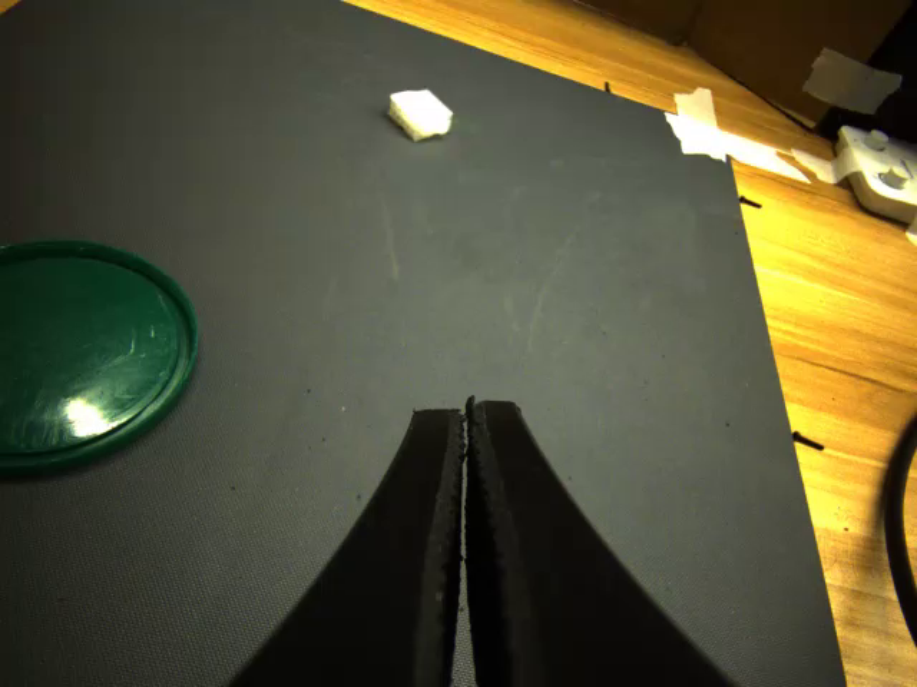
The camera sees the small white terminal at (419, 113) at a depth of 37.8 centimeters.
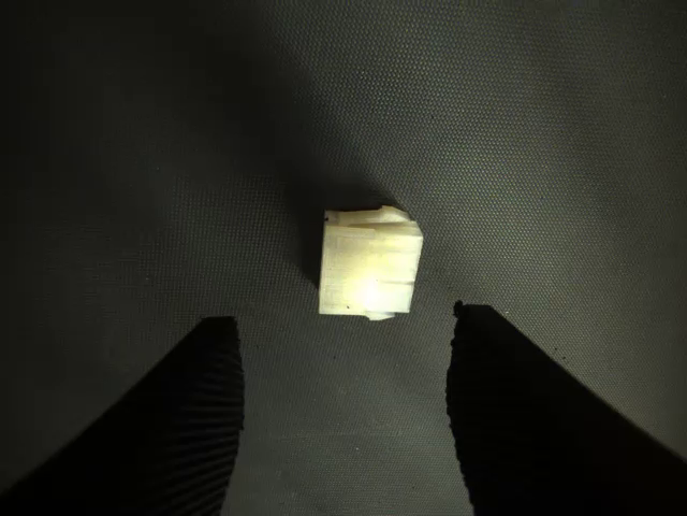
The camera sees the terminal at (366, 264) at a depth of 15.7 centimeters.
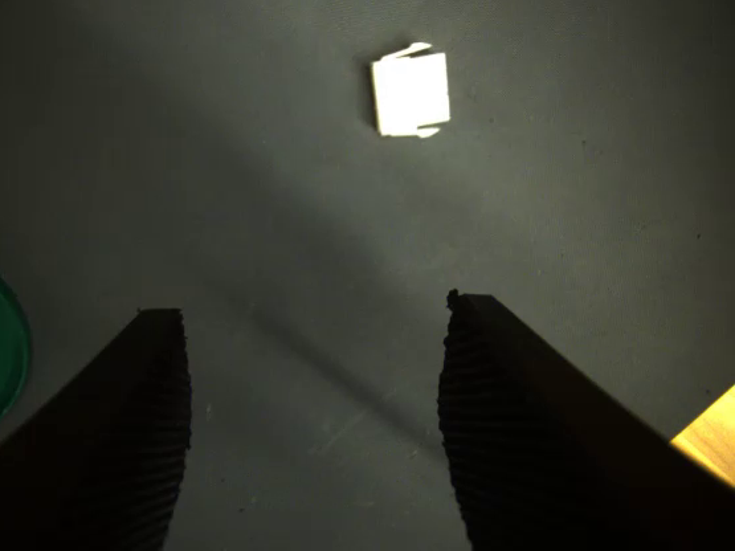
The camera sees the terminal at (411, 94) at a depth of 25.5 centimeters.
